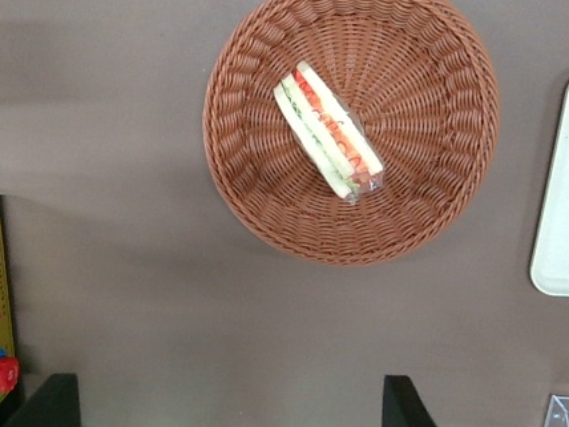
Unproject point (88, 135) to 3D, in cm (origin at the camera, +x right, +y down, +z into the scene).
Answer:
(-22.2, -8.9, 57.9)

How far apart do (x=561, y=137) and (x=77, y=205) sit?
0.552 metres

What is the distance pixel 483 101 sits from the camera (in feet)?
1.649

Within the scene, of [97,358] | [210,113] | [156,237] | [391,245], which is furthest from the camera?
[97,358]

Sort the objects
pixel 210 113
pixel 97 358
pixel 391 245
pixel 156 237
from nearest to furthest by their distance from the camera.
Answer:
pixel 210 113, pixel 391 245, pixel 156 237, pixel 97 358

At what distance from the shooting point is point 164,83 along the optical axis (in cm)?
55.9

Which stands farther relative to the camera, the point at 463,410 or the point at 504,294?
the point at 463,410

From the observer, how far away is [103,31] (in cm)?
54.5

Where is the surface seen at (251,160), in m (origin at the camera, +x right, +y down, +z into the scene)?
(-0.036, -0.059, 0.569)

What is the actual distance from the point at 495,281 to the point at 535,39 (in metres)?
0.274

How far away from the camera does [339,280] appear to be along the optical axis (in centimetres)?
62.4

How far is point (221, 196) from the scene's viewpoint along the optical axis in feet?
1.777

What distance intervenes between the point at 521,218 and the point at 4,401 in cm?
66.8

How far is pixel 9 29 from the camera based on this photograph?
0.547 m

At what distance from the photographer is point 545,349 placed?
0.646 meters

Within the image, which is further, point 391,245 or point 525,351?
point 525,351

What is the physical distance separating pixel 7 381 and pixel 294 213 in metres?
0.399

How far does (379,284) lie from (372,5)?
12.31 inches

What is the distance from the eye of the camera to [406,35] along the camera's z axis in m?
0.526

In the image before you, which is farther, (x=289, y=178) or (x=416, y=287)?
(x=416, y=287)

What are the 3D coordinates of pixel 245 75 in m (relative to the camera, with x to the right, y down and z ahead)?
(-0.041, -0.142, 0.531)

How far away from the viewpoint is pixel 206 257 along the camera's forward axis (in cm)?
62.0

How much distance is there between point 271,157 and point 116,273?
0.243 metres
